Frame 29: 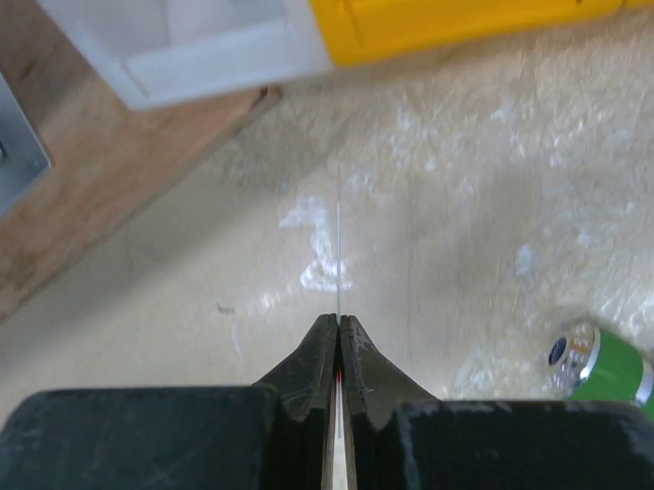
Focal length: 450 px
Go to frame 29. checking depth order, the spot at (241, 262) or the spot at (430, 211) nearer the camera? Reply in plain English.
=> Should be the spot at (430, 211).
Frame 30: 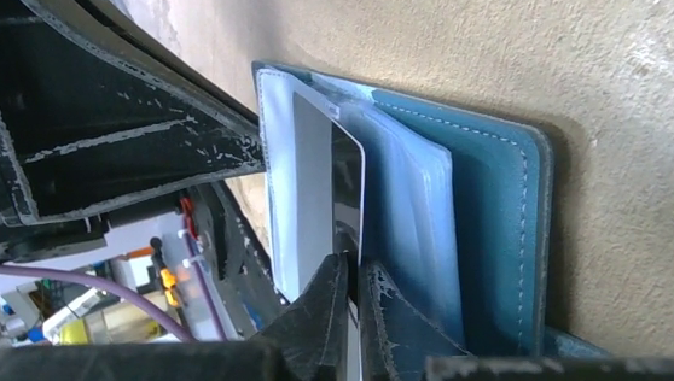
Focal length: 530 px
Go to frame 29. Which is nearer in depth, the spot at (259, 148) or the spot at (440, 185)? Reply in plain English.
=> The spot at (440, 185).
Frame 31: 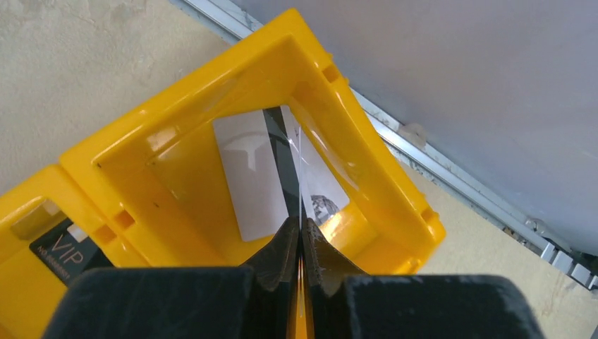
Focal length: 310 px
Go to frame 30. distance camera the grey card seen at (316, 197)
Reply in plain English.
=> Depth: 6.6 in.
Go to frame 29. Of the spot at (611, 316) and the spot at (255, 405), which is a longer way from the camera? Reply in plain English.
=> The spot at (611, 316), it's more distant.
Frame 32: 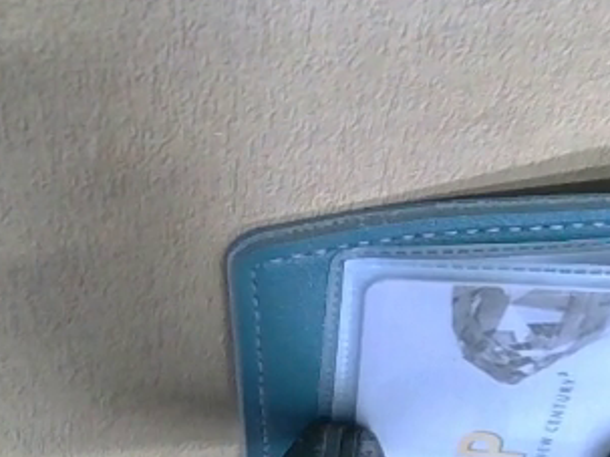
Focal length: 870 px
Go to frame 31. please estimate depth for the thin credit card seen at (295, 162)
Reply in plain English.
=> 8.8 in from the camera.
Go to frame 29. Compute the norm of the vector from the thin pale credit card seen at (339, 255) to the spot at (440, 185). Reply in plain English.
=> Approximately 2.8 in.
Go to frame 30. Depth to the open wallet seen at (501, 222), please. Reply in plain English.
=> It's roughly 3.8 in from the lens.
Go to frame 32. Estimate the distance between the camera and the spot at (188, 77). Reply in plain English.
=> About 3.7 in from the camera.
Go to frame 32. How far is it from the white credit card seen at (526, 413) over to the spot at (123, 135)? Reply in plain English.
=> Straight line: 3.2 in.
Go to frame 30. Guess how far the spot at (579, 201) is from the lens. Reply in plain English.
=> Roughly 3.4 in from the viewpoint.
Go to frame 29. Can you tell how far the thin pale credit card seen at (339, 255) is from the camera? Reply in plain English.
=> 10.3 in from the camera.
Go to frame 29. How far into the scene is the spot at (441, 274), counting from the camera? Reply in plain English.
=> Approximately 9.5 in.
